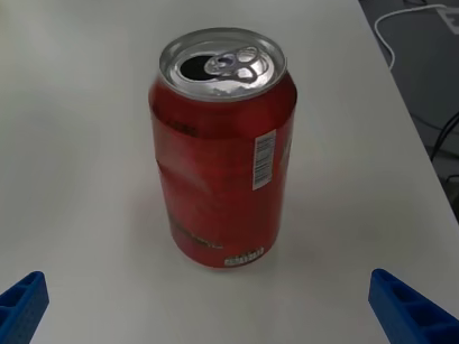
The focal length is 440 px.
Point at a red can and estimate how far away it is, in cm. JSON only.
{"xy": [223, 122], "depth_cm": 17.3}
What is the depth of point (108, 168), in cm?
31.6
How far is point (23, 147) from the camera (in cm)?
33.6
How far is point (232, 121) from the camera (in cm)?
17.3
